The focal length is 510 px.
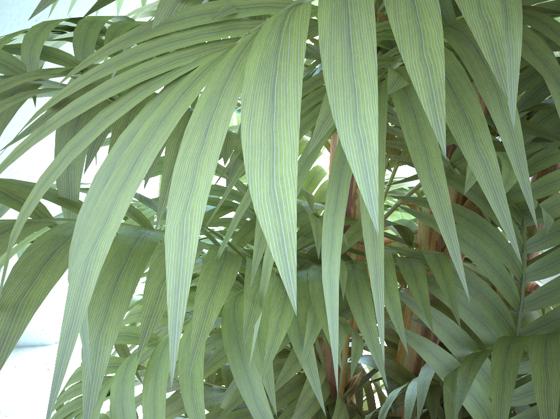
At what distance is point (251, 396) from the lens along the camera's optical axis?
0.81 feet

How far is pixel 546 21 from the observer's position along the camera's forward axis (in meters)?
0.22

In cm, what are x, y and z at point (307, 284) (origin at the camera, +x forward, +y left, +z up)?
(29, -2, -4)

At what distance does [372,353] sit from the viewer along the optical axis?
0.26 m

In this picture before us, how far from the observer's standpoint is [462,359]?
30 centimetres

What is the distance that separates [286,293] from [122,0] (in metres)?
0.47

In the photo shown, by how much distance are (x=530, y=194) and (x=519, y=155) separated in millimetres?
15

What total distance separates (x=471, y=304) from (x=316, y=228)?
0.37 ft

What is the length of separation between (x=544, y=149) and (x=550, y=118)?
0.08ft

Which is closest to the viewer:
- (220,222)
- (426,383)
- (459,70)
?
(459,70)

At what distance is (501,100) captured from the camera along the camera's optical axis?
20 cm

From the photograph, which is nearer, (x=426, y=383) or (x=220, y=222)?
(x=426, y=383)

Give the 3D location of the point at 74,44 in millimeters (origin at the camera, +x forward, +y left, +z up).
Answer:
(270, 109, 88)

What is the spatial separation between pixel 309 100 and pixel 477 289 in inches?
6.3

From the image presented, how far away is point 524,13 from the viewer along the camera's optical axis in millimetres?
234

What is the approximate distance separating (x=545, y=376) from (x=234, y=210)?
0.21 meters

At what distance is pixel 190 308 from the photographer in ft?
1.37

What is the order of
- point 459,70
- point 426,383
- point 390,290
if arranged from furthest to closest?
point 426,383 > point 390,290 > point 459,70

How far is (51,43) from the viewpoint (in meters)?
0.29

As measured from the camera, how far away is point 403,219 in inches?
22.1

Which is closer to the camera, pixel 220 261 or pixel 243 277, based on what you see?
pixel 220 261

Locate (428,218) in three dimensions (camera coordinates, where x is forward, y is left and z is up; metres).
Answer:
(0.32, -0.09, -0.01)
